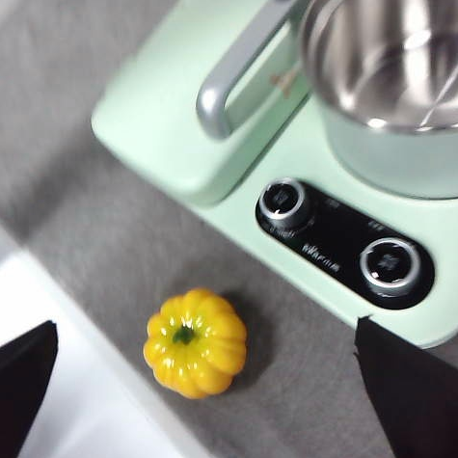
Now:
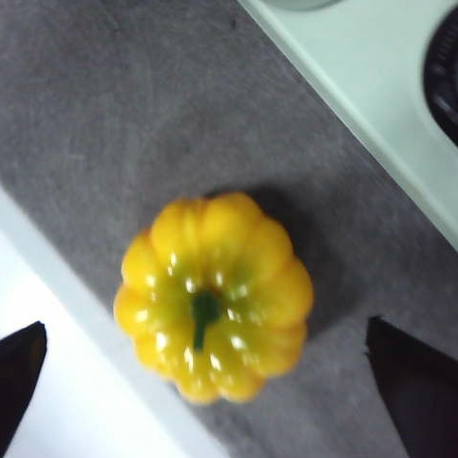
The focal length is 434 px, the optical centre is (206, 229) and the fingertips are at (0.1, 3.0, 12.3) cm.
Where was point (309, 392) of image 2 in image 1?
[265, 408]
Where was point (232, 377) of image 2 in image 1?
[202, 372]
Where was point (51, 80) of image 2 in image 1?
[121, 266]
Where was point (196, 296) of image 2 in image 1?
[180, 330]
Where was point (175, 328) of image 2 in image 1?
[171, 348]
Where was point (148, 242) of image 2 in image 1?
[159, 314]
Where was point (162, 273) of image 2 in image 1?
[165, 324]
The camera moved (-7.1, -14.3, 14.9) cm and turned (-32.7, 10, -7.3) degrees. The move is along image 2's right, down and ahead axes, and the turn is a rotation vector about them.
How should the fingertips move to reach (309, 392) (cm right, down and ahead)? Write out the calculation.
Same point in image 1: (265, 408)
Lens distortion: small
With the camera's turn undone = (265, 408) rotated by (32.7, -10, 7.3) degrees = (180, 151)
Shift in y = 151 − 392 = -241 px
Pixels from centre = 151 − 229 = -78 px
Depth = (focal length × move down − pixels from centre × move ahead) / shift = (434 × (-14.3) − (-78) × 14.9) / (-241) = (-6206.2 − (-1162.2)) / (-241) = -5044 / (-241) = 20.9 cm
Right of the camera = (x − centre x) × depth / focal length = (309 − 206) × 20.9 / 434 = 5.0 cm
Down from the camera = (y − centre y) × depth / focal length = (392 − 229) × 20.9 / 434 = 7.8 cm
Offset = (right, down, depth) − fingertips = (5.0, 7.8, 20.9) − (0.1, 3.0, 12.3) = (4.9, 4.8, 8.6) cm
Between the fingers? no
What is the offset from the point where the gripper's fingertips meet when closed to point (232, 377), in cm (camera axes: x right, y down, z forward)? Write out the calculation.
Same point in image 1: (202, 372)
Lens distortion: small
With the camera's turn undone = (202, 372) rotated by (32.7, -10, 7.3) degrees = (122, 111)
Shift in y = 111 − 377 = -266 px
Pixels from centre = 111 − 229 = -118 px
Depth = (focal length × move down − pixels from centre × move ahead) / shift = (434 × (-14.3) − (-118) × 14.9) / (-266) = (-6206.2 − (-1758.2)) / (-266) = -4448 / (-266) = 16.7 cm
Right of the camera = (x − centre x) × depth / focal length = (232 − 206) × 16.7 / 434 = 1.0 cm
Down from the camera = (y − centre y) × depth / focal length = (377 − 229) × 16.7 / 434 = 5.7 cm
Offset = (right, down, depth) − fingertips = (1.0, 5.7, 16.7) − (0.1, 3.0, 12.3) = (0.9, 2.7, 4.4) cm
Between the fingers? no
